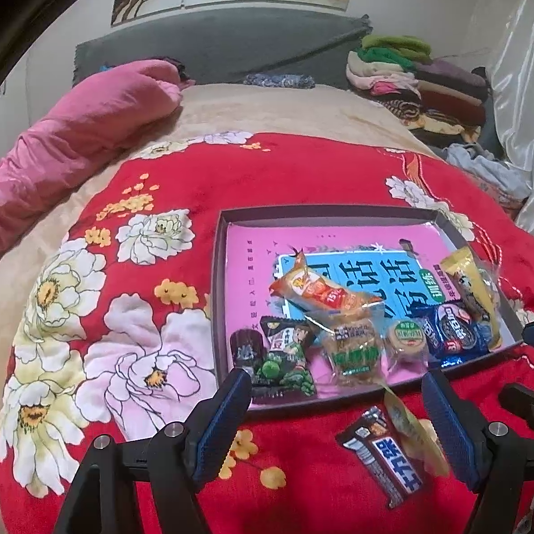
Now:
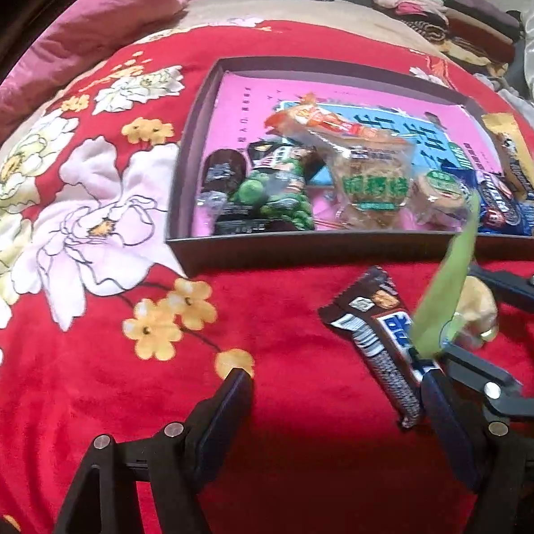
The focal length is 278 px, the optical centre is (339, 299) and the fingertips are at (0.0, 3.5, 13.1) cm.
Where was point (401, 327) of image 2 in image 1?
[387, 446]
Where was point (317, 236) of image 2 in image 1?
[319, 402]
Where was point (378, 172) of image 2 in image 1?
[356, 345]
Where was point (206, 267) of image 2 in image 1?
[247, 420]
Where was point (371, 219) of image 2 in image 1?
[355, 379]
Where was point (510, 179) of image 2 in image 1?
[468, 305]
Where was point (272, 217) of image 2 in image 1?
[287, 386]
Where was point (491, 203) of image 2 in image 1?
[450, 335]
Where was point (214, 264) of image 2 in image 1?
[253, 419]
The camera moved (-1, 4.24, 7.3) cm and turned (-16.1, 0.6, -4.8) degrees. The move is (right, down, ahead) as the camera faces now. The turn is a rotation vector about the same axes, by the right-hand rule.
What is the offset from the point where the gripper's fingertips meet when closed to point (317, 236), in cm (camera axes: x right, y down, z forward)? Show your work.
Match in image 1: (319, 402)
Lens distortion: too large to triangulate
Depth by eye ≈ 11.5 cm
Right of the camera = (x - centre x) · depth / focal length = (317 - 339) · 11.5 / 278 = -0.9 cm
Down from the camera = (y - centre y) · depth / focal length = (236 - 299) · 11.5 / 278 = -2.6 cm
Offset = (right, down, depth) - fingertips = (-0.9, -2.6, 11.5) - (0.0, 3.5, 13.1) = (-0.9, -6.1, -1.6) cm
Between the fingers? no
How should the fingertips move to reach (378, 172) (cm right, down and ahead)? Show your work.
Match in image 1: (356, 345)
Lens distortion: too large to triangulate
Depth by eye ≈ 13.2 cm
Right of the camera ≈ 2.0 cm
Down from the camera ≈ -6.6 cm
Offset = (right, down, depth) - fingertips = (2.0, -6.6, 13.2) - (0.0, 3.5, 13.1) = (2.0, -10.1, 0.1) cm
Between the fingers? no
